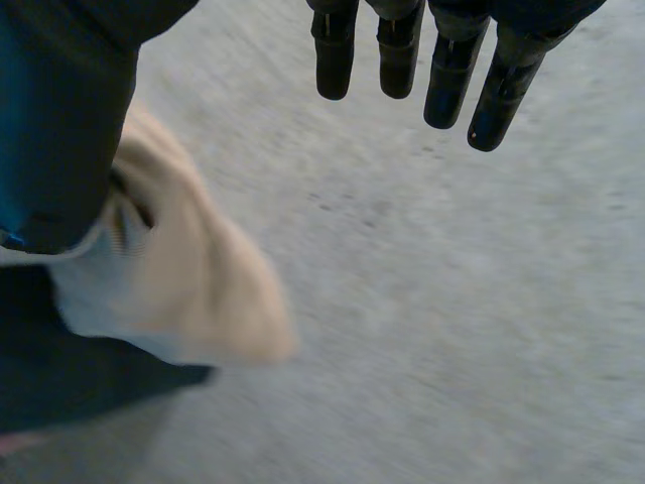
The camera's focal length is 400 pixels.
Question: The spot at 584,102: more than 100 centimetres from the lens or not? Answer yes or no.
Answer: no

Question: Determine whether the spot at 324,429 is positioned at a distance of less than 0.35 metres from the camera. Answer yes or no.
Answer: no

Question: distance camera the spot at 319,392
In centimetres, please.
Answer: about 61.9 centimetres

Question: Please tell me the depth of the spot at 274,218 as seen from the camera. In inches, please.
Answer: about 24.5 inches

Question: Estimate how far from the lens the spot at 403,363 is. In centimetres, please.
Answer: about 60.4 centimetres

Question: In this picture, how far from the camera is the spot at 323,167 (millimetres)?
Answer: about 613 millimetres

